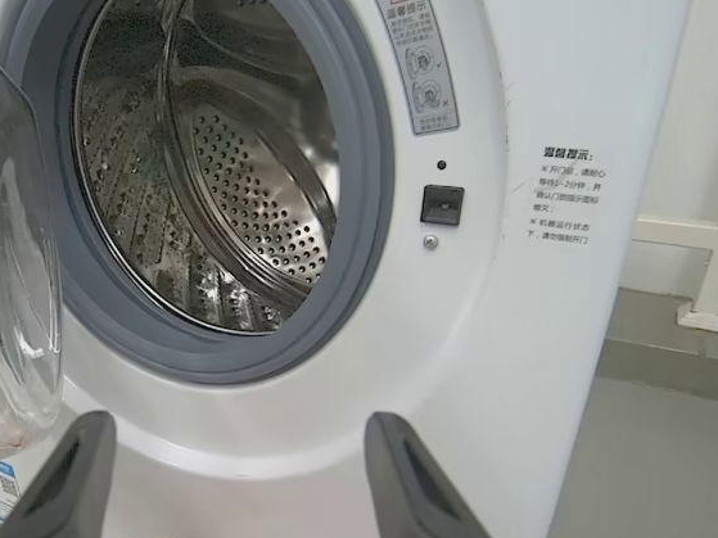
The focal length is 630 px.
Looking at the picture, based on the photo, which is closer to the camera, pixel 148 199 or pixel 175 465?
pixel 175 465

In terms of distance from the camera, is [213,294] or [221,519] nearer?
[221,519]

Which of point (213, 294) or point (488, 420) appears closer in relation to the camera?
point (488, 420)

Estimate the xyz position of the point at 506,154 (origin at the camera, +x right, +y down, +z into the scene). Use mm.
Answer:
(73, -57, 366)

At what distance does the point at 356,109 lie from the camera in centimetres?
40.2

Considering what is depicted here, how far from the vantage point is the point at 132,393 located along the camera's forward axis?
0.547 metres

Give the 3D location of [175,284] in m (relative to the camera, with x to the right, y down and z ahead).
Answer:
(-0.236, 0.017, 0.796)

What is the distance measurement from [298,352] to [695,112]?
106.8cm

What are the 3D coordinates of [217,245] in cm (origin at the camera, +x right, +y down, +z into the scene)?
(-20.3, -3.5, 90.4)

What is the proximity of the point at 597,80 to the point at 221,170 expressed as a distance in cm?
62.1

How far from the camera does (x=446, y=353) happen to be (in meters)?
0.420

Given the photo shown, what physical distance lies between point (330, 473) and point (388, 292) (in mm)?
147

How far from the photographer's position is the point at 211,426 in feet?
1.722

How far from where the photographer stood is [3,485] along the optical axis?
2.135 feet

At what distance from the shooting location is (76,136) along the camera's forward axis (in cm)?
58.2

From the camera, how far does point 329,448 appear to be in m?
0.477

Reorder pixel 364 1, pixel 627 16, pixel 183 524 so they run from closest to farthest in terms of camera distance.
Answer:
pixel 627 16 < pixel 364 1 < pixel 183 524

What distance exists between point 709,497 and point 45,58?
0.969 metres

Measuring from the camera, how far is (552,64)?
347 mm

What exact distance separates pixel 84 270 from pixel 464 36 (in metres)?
0.375

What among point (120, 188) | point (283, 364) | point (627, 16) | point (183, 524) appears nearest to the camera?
point (627, 16)

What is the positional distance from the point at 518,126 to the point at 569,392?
15.2 centimetres

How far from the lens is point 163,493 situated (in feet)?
1.796
